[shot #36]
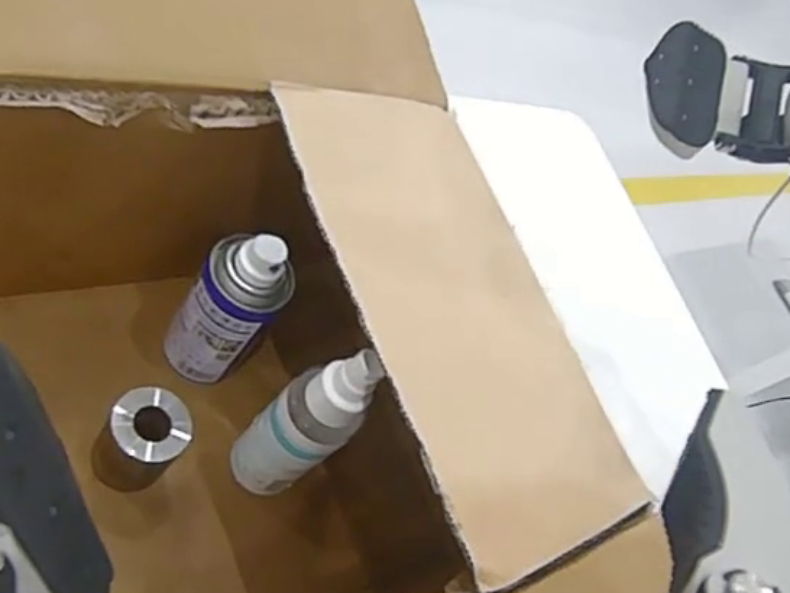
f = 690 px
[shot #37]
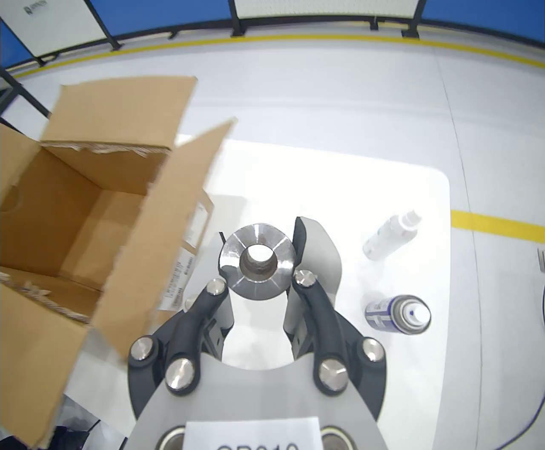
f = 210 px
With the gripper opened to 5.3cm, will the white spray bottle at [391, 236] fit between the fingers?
yes
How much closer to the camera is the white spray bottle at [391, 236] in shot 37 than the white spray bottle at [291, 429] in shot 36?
6.4cm
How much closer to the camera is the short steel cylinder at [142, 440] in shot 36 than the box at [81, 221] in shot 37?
11.7cm
